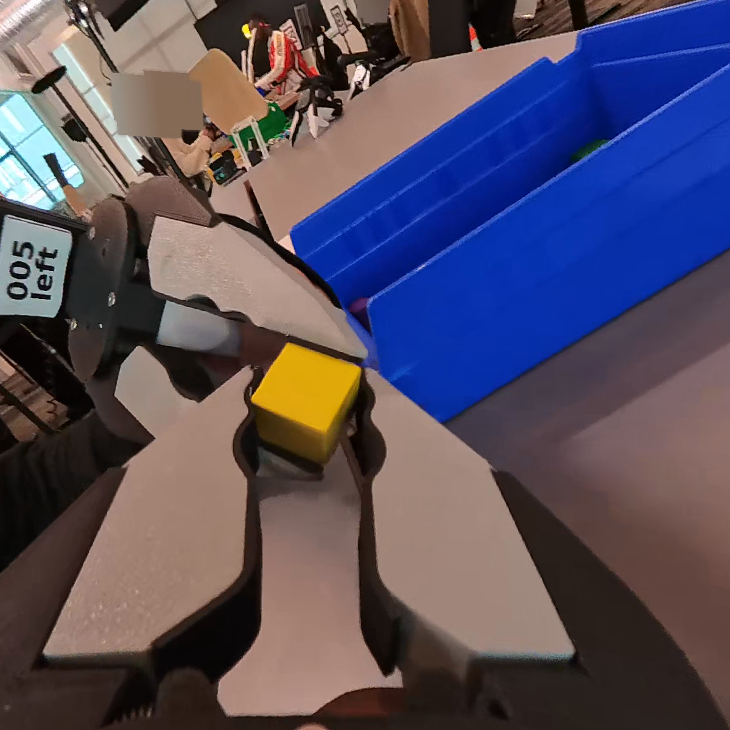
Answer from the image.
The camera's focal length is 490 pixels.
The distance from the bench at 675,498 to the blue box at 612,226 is 0.146 meters.
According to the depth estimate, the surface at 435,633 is 0.063 meters from the camera.
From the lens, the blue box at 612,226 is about 0.286 meters away.
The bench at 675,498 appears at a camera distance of 0.214 meters.
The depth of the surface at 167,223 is 0.168 meters.
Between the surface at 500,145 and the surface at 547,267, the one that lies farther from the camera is the surface at 500,145.
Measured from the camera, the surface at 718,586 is 0.182 meters away.
